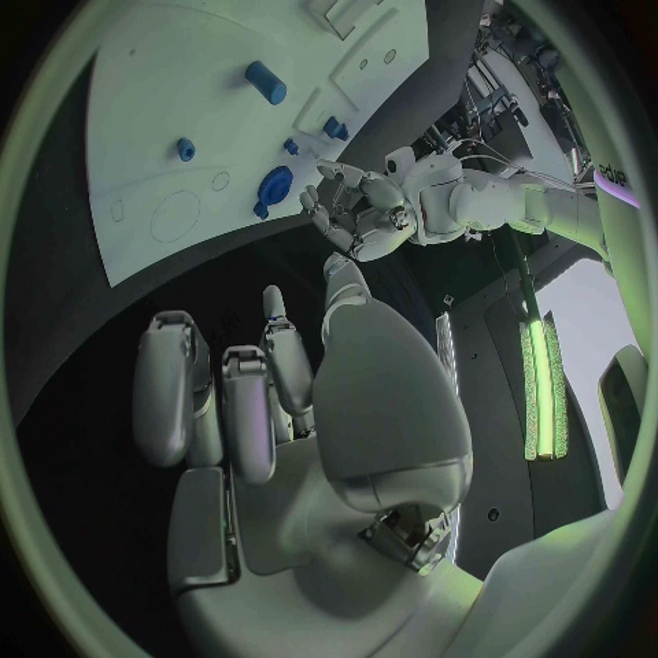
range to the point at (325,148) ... 26.8 cm
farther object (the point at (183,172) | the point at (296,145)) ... the point at (296,145)
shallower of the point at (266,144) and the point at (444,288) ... the point at (266,144)
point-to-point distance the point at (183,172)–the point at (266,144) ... 10.5 cm
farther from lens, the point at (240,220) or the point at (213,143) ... the point at (240,220)
